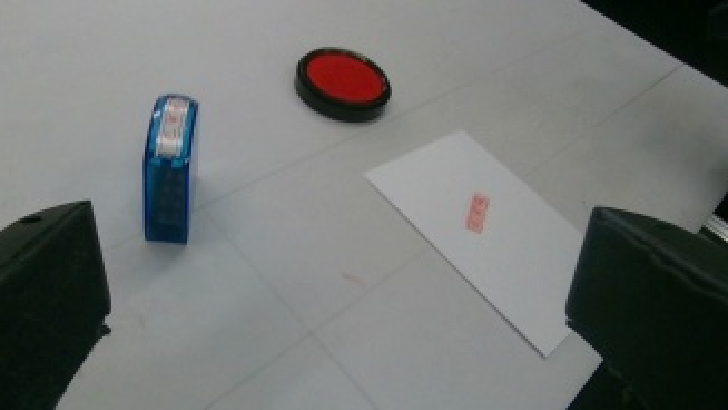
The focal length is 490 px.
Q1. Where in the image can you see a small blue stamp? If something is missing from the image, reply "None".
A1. [168, 168]

